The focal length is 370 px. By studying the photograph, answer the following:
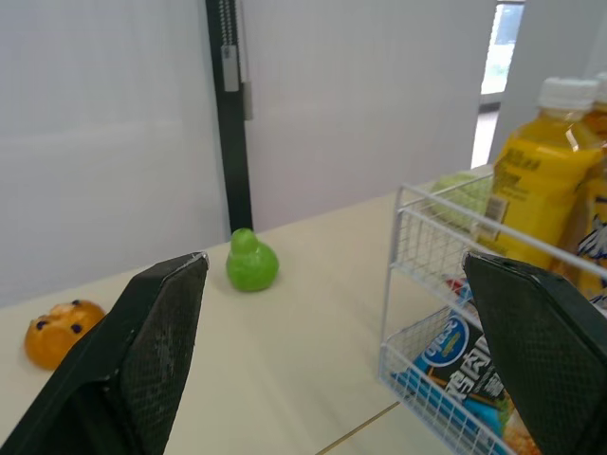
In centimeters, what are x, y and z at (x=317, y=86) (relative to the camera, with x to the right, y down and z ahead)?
(2.5, -30.3, 80.1)

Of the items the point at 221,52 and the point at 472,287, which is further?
the point at 221,52

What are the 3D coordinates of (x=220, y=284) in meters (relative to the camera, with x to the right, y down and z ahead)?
(-0.124, 0.084, 0.544)

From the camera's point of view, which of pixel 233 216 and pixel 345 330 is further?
pixel 233 216

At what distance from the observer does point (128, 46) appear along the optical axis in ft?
1.94

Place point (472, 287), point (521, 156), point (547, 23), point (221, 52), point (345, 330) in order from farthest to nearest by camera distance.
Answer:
point (547, 23) → point (221, 52) → point (345, 330) → point (521, 156) → point (472, 287)

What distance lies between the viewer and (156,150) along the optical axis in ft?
2.23

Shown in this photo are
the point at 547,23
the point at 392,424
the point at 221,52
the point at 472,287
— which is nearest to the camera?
the point at 472,287

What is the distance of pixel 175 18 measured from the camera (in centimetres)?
60.9

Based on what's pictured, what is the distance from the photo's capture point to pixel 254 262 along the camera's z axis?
51.1 centimetres

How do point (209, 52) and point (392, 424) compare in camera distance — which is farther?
point (209, 52)

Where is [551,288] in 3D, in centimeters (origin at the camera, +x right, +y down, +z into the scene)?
(4.8, 1.2, 7.2)

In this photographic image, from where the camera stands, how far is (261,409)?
0.37m

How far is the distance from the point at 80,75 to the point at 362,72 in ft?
1.85

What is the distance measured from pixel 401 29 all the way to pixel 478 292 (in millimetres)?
912

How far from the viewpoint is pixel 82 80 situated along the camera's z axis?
57.5cm

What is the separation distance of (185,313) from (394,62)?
92.5 cm

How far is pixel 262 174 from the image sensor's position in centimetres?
81.3

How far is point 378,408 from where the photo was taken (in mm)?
362

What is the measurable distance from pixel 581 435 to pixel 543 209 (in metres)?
0.21

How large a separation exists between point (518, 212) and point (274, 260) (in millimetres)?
342

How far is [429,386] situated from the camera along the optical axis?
1.113 feet
